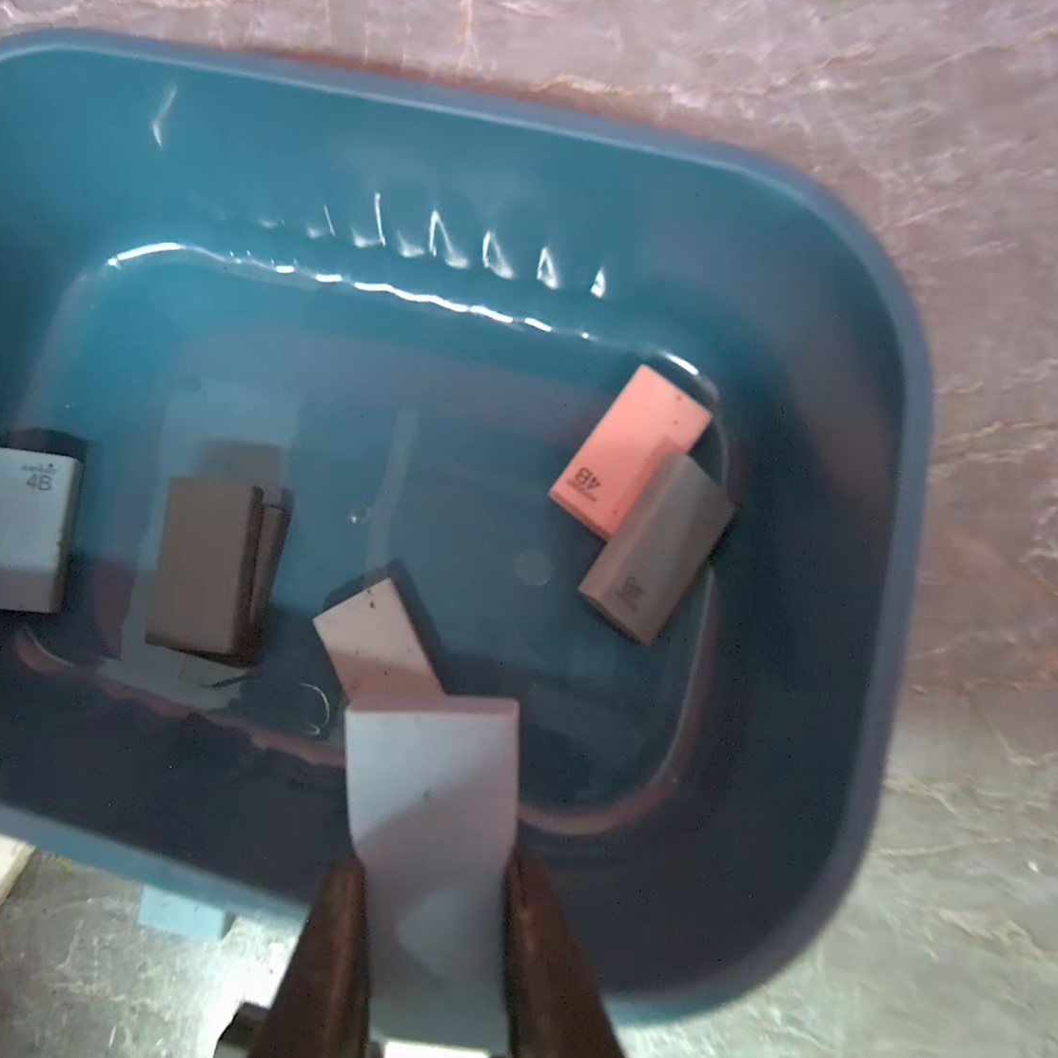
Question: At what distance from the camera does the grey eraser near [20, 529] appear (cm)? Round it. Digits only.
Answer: 19

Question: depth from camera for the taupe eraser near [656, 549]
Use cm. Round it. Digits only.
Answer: 17

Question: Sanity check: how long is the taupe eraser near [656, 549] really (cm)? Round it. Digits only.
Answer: 5

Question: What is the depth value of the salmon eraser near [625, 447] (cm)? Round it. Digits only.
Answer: 18

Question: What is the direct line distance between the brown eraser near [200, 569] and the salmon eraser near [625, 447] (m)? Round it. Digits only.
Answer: 0.12

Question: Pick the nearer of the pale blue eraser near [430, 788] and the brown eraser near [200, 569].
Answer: pale blue eraser

